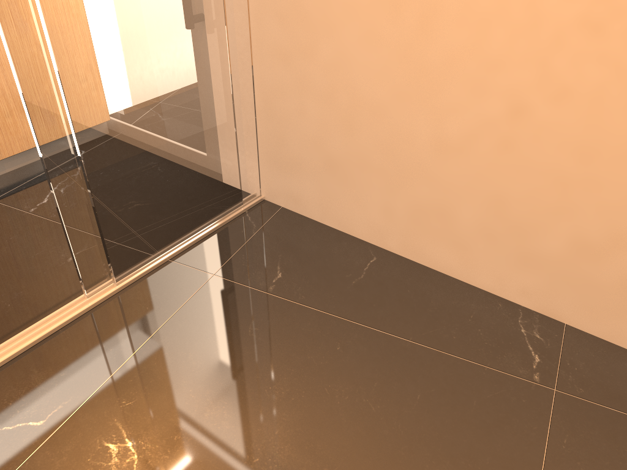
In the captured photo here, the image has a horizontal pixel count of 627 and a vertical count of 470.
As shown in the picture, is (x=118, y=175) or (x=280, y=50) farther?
(x=280, y=50)

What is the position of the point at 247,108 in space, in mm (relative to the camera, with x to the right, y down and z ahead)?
(-292, -564, 2410)

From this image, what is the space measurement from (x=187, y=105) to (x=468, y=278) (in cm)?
131

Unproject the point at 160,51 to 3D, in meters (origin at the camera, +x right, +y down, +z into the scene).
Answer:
(-0.54, -0.65, 1.94)

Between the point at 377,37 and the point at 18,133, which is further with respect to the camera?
the point at 18,133

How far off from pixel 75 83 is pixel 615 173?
170 centimetres

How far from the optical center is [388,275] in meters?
2.24

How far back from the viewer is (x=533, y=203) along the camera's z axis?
1864mm

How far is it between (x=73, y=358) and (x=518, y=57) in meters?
1.76

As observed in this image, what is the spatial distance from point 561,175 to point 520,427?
803 millimetres

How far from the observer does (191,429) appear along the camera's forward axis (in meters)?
1.64

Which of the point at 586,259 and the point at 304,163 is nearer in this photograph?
the point at 586,259

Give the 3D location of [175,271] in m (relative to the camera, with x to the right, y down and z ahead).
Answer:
(-0.57, 0.15, 2.26)

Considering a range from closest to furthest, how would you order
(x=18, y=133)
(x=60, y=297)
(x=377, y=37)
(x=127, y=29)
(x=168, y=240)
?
(x=127, y=29)
(x=377, y=37)
(x=60, y=297)
(x=168, y=240)
(x=18, y=133)

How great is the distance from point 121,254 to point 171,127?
532mm

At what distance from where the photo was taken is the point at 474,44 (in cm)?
173

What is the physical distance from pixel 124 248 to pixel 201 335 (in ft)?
1.58

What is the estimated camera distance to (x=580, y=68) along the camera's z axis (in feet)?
5.18

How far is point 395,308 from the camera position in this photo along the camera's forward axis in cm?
207

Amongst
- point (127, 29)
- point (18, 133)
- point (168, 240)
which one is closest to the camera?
point (127, 29)

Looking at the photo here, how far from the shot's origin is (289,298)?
2120 millimetres

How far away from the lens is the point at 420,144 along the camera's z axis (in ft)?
6.65

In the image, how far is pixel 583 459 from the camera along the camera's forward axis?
1558mm
